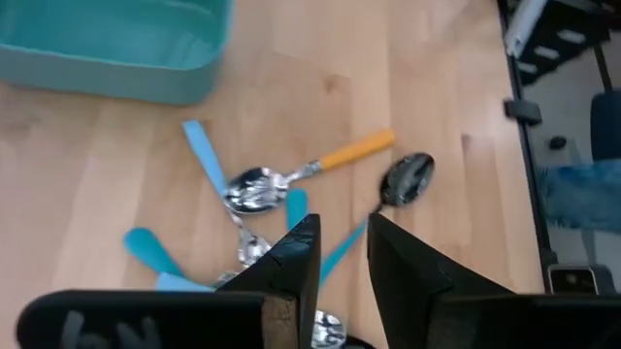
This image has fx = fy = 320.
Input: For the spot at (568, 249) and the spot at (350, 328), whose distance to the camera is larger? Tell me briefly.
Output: It's the spot at (568, 249).
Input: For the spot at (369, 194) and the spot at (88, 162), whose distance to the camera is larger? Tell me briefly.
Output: It's the spot at (369, 194).
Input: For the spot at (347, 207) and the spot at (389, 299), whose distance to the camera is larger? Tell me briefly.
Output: It's the spot at (347, 207).
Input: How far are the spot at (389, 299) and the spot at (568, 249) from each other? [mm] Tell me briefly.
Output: My estimate is 390 millimeters.
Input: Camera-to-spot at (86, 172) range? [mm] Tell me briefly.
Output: I'd say 257 millimeters.
